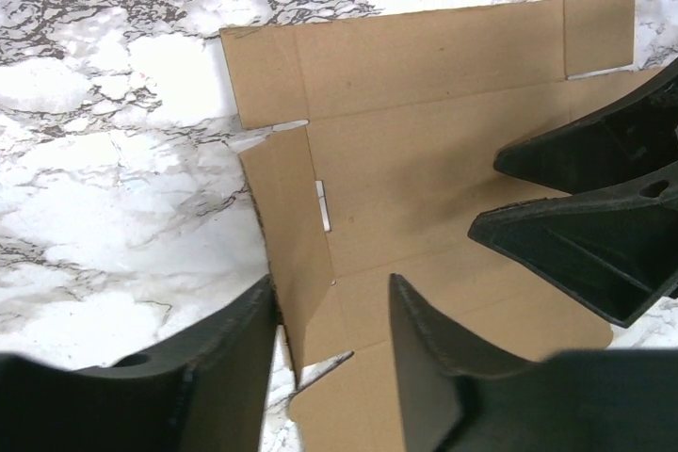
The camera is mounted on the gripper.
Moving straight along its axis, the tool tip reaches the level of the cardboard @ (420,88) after 131 mm.
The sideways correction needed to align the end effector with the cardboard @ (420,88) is 47 mm right.
